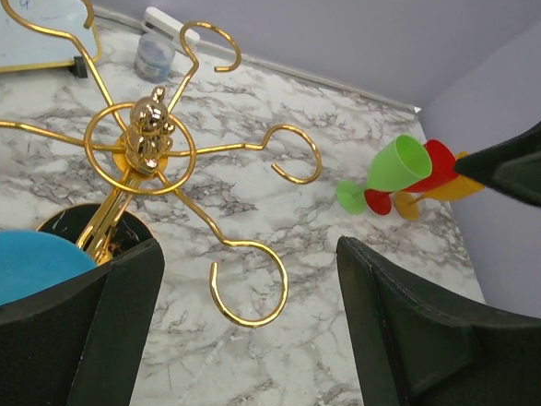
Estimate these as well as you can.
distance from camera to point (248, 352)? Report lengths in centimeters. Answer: 50
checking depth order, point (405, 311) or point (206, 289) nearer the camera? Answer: point (405, 311)
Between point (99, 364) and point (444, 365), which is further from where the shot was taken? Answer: point (99, 364)
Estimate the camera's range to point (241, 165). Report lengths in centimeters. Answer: 63
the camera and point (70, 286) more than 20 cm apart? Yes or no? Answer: no
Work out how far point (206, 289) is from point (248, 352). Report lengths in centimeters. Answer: 10
